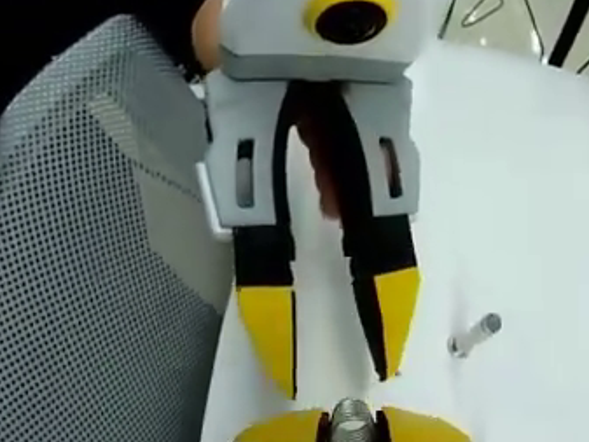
1. Quick one: depth of the surface at [472, 392]?
[1] 20.2 cm
[2] 44.4 cm
[3] 29.9 cm
[4] 65.8 cm
1
2. At what distance from the camera does the spring at [352, 441] appear?
[1] 6.3 cm
[2] 16.1 cm
[3] 10.1 cm
[4] 4.0 cm
3
3. Depth to the surface at [119, 369], please.
[1] 8.8 cm
[2] 20.1 cm
[3] 5.8 cm
[4] 13.3 cm
2
4. From the surface at [472, 392], how far is the spring at [352, 441]?
[1] 14.7 cm
[2] 24.6 cm
1
